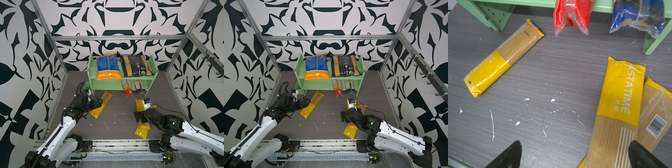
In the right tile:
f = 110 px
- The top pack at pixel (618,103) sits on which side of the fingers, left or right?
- Right
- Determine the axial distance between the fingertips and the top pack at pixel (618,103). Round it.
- 0.12 meters
